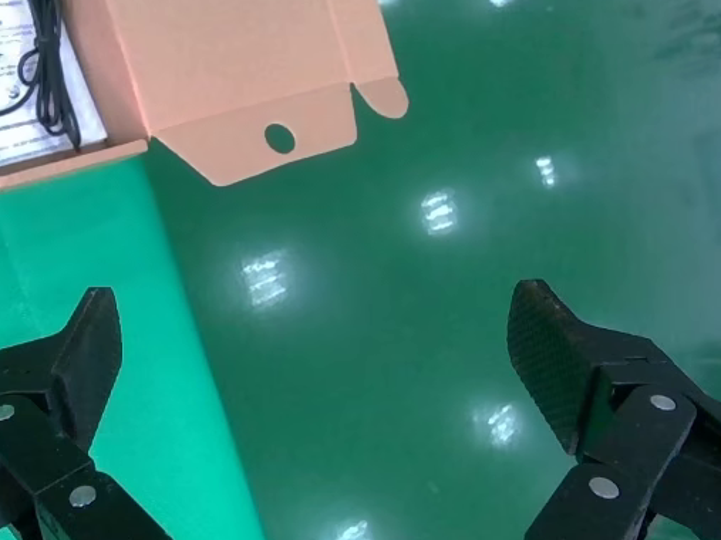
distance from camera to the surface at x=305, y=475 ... 19.7 inches.
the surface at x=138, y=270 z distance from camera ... 16.2 inches.
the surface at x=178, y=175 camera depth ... 17.4 inches.
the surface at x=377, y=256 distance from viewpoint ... 23.1 inches.
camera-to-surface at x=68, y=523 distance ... 2.9 inches.
